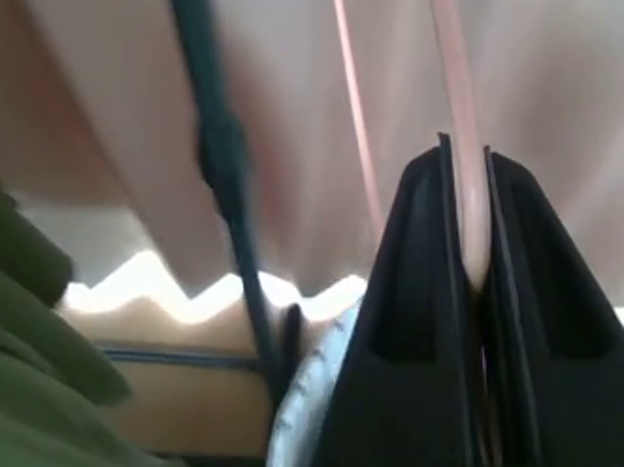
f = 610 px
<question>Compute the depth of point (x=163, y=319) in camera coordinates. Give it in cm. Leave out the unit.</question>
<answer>112.2</answer>
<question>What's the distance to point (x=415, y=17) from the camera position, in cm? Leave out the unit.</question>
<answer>53.5</answer>
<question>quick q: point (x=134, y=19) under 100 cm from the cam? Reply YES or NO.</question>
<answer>YES</answer>
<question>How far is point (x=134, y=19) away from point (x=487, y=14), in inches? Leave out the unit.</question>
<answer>11.9</answer>
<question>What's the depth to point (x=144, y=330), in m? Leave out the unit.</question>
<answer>1.116</answer>
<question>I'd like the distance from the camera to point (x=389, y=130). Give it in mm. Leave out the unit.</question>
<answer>688</answer>
